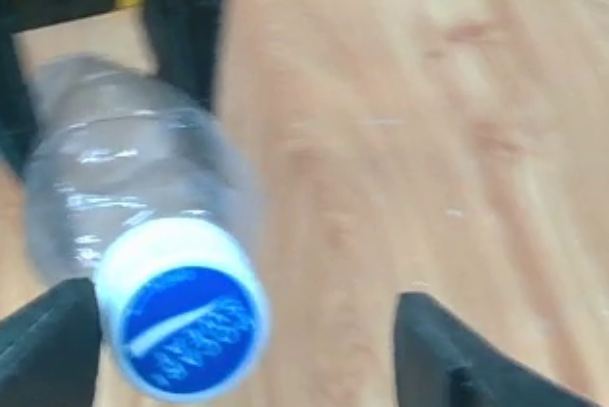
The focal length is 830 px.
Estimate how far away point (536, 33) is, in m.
0.512
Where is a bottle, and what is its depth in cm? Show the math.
Position in the image: (139, 193)
Endpoints: (27, 240), (257, 216)
Size in pixels = √((257 - 27)² + (240 - 216)²) = 231 px
Physical size ≈ 5.4 cm
Distance from the camera = focal length · physical size / size in pixels = 830 · 5.4 / 231 = 19.4 cm
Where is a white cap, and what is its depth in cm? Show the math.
Position in the image: (174, 280)
Endpoints: (145, 222), (219, 394)
Size in pixels = √((219 - 145)² + (394 - 222)²) = 187 px
Physical size ≈ 3.7 cm
Distance from the camera = focal length · physical size / size in pixels = 830 · 3.7 / 187 = 16.4 cm
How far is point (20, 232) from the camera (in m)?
0.415
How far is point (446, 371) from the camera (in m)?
0.101
